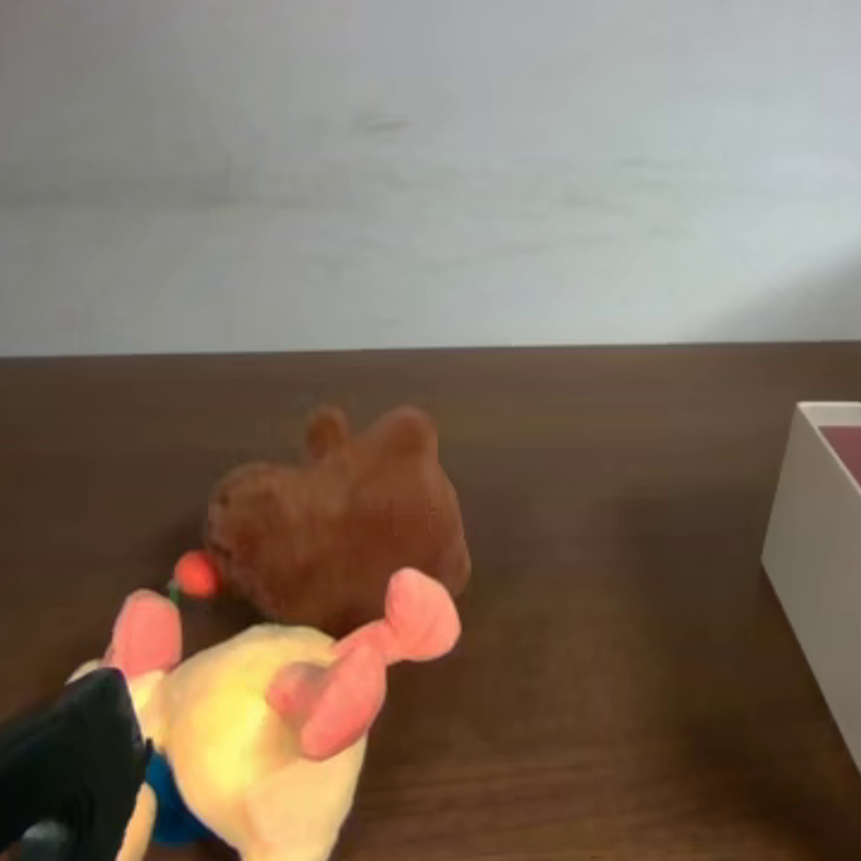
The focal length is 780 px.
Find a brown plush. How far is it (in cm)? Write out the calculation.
Location: (331, 522)
Edge pixels: (215, 563), (447, 481)
Apparent size = √((447 − 215)² + (563 − 481)²) = 246 px
True size ≈ 10.9 cm
Depth = focal length × true size ÷ apparent size = 780 × 10.9 ÷ 246 = 34.6 cm
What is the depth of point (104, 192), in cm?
54.3
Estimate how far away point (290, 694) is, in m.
0.230
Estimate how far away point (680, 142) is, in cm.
56.7
